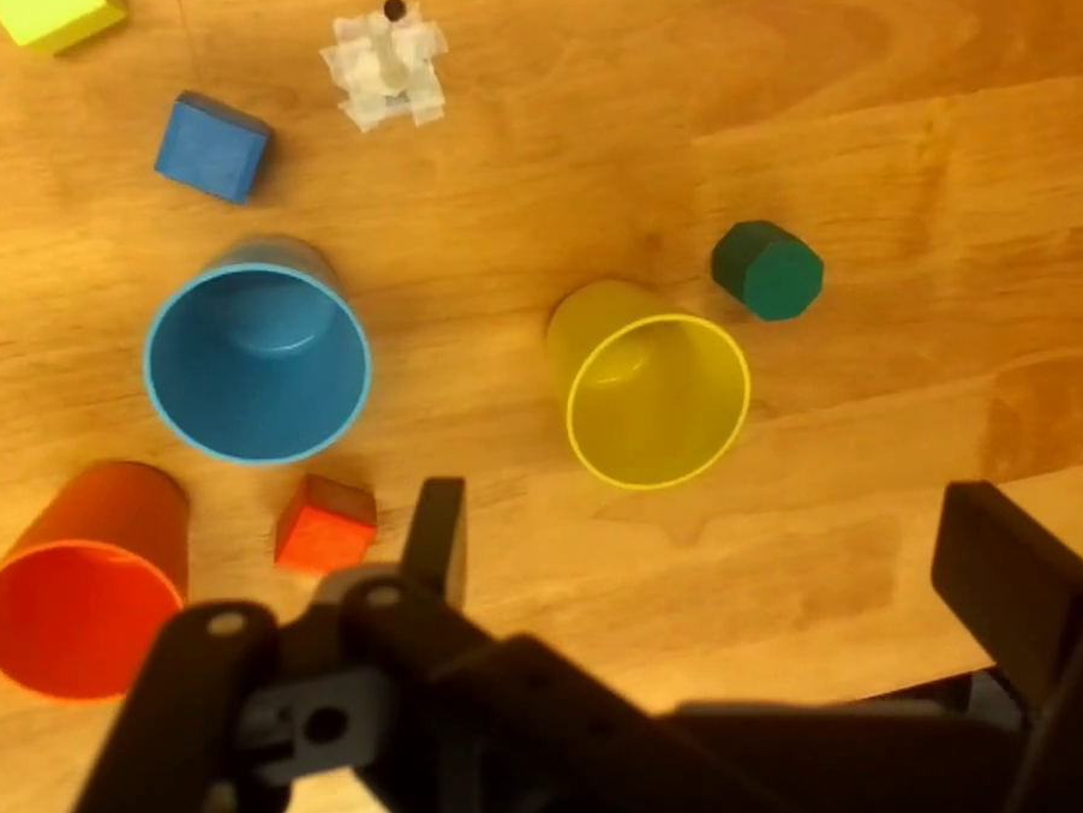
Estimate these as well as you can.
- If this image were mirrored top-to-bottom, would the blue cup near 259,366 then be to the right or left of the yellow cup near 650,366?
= left
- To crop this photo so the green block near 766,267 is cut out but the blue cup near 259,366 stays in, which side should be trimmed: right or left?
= right
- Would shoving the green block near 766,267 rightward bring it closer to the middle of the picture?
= no
